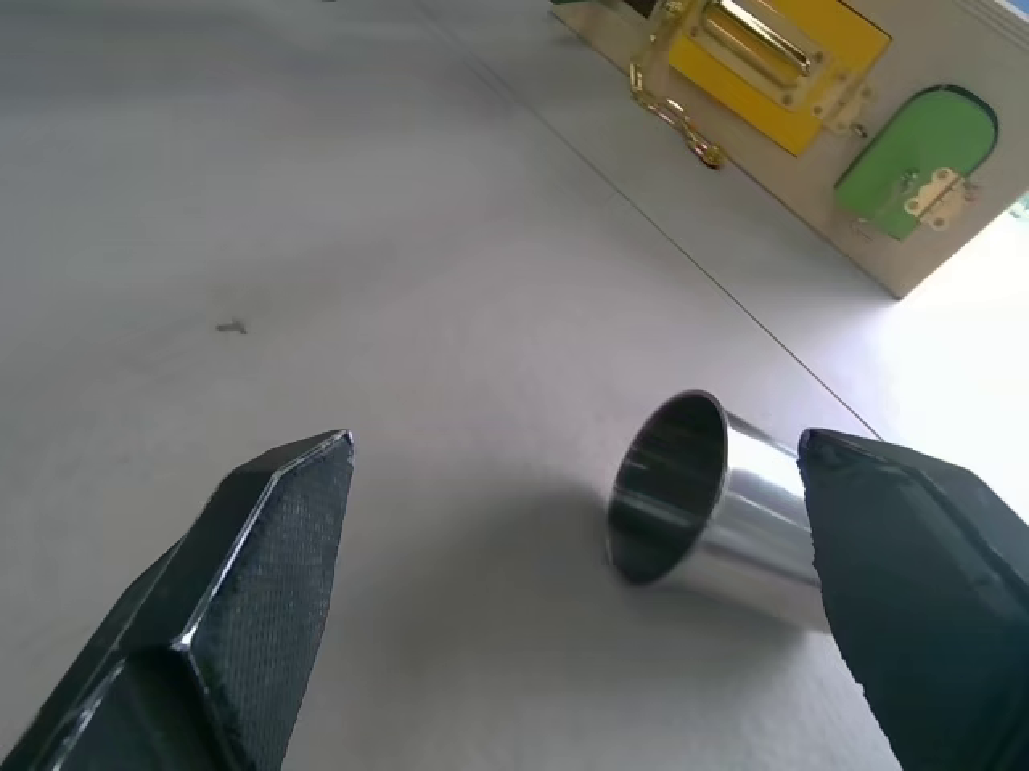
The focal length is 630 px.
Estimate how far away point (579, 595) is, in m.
0.183
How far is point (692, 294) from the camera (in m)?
0.291
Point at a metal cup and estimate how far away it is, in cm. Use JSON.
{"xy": [714, 511], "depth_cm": 15.8}
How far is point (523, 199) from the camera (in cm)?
28.6
